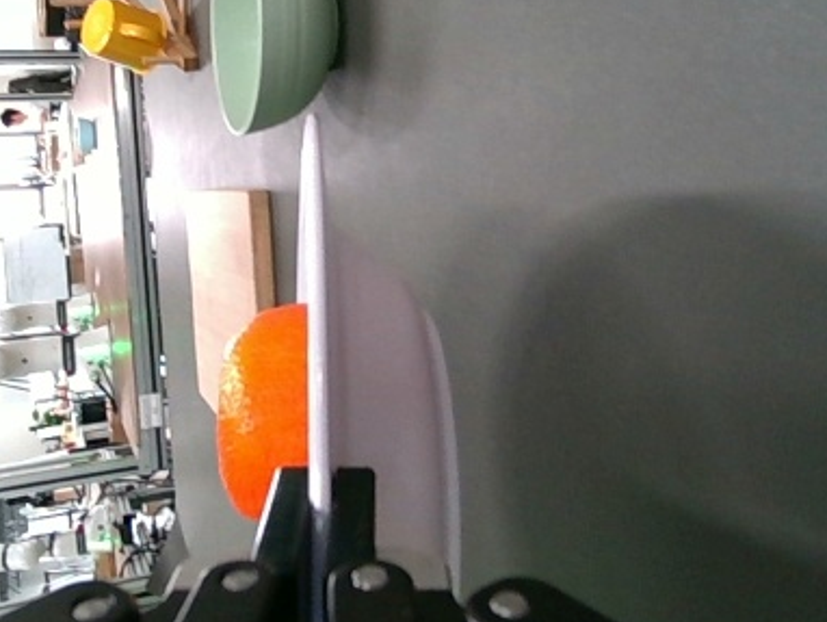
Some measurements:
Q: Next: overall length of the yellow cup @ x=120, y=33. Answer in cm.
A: 9.2 cm.
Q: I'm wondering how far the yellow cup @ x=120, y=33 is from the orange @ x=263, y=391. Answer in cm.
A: 77.5 cm.
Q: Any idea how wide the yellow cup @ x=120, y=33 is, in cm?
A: 6.2 cm.
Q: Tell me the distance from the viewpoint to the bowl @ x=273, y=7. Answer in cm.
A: 44.3 cm.
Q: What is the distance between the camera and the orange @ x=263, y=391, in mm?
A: 209 mm.
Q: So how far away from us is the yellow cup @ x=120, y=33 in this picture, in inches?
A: 35.5 in.
